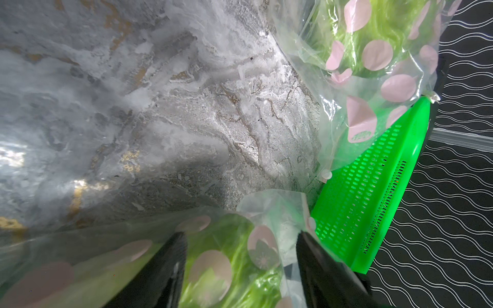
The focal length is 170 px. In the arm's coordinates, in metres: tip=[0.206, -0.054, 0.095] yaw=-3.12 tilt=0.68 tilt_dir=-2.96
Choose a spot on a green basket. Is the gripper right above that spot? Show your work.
Green basket: pixel (358, 201)
Spot straight below the gripper: (184, 176)
Gap right in the picture ~ 0.251 m
Gap up in the picture ~ -0.102 m
Picture right, in the arm's axes = (cos(yaw), sin(yaw)) = (cos(-3.12), sin(-3.12)) = (-1.000, -0.022)
Picture up, in the arm's axes = (-sin(yaw), cos(yaw)) = (0.022, -1.000)
Move = gap right * picture right + gap up * picture up = 0.251 * (-1.000, -0.022) + (-0.102) * (0.022, -1.000) = (-0.253, 0.096) m
New position = tip + move = (0.206, -0.054) + (-0.253, 0.096) = (-0.047, 0.042) m
Distance to move = sqrt((-0.253)**2 + 0.096**2) = 0.271 m
Lined up (within 0.02 m)? 0.271 >= 0.02, so no
